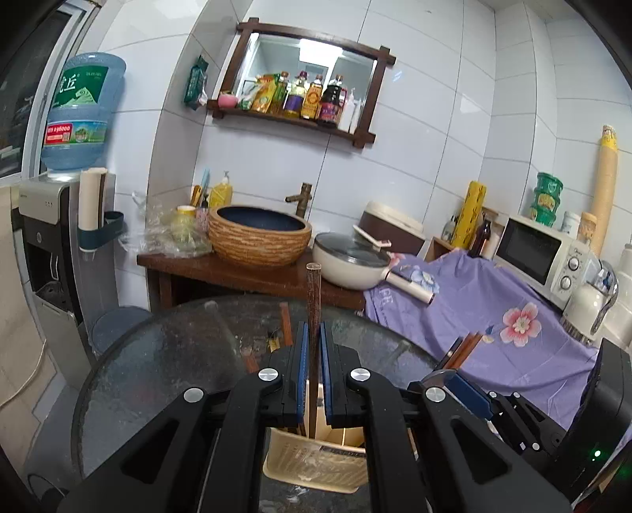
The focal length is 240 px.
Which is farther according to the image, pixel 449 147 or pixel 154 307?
pixel 449 147

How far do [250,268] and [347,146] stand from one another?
710 mm

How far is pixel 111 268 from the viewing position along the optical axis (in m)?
0.695

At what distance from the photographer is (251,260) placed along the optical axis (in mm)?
752

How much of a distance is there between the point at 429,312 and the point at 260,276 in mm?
572

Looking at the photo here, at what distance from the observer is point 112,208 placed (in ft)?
2.047

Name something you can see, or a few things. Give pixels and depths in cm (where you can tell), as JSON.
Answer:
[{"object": "water dispenser", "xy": [51, 236]}, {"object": "dark brown chopstick", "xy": [313, 291]}, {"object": "beige utensil holder", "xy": [311, 465], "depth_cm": 18.8}]

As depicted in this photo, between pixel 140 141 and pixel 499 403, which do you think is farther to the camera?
pixel 140 141

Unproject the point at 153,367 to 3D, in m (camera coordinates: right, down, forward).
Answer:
(-0.288, 0.182, 0.331)

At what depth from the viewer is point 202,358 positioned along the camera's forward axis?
0.396 meters

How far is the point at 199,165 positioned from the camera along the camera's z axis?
98.5 centimetres

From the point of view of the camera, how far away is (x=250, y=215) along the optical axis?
3.244 feet

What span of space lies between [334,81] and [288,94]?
207 mm

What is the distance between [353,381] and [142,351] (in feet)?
1.491

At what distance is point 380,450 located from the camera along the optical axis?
0.154ft

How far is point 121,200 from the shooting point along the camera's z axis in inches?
24.64

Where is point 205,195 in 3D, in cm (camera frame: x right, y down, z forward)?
(-50.0, -31.7, 99.3)
